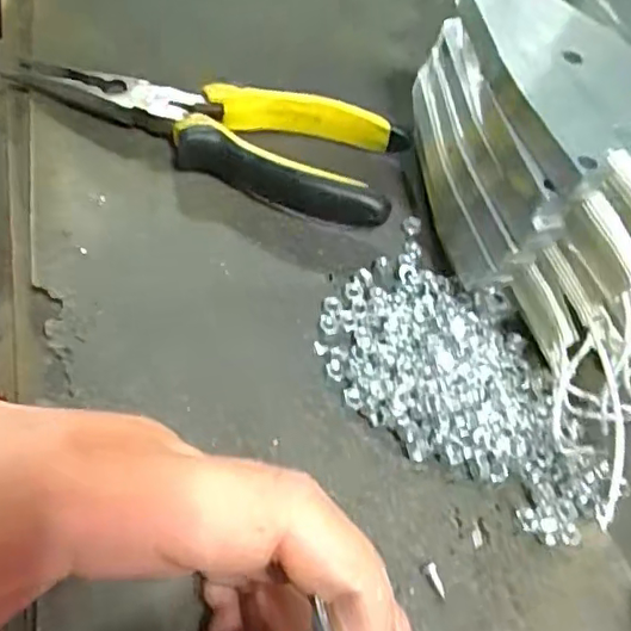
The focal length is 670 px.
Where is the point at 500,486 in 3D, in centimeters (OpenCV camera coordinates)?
(6.6, 6.1, 24.3)

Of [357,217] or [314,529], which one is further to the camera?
[357,217]

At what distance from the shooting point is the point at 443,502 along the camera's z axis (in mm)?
234

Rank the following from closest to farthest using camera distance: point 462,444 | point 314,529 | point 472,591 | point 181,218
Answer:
1. point 314,529
2. point 472,591
3. point 462,444
4. point 181,218

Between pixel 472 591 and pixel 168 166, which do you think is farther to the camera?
pixel 168 166

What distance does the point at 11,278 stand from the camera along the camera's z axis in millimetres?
268

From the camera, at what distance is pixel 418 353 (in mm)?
262

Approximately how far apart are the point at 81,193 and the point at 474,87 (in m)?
0.181

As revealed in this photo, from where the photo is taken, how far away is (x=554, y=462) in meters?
0.247

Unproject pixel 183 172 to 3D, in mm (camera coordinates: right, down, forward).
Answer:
(-62, -67, 307)

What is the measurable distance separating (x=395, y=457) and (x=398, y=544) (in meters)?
0.034

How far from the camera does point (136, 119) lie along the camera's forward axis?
12.27 inches

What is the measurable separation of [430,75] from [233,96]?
0.312 feet

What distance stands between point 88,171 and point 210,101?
6.8 centimetres

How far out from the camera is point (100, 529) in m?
0.128

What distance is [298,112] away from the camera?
325 mm

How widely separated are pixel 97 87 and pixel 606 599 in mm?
296

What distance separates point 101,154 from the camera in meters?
0.304

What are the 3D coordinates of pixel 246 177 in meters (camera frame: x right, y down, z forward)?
(-0.032, -0.063, 0.303)

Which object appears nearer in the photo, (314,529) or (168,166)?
(314,529)

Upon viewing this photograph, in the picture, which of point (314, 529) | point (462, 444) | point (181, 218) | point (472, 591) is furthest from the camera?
point (181, 218)

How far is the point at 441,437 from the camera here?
0.242 meters

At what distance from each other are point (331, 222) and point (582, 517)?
0.156 meters
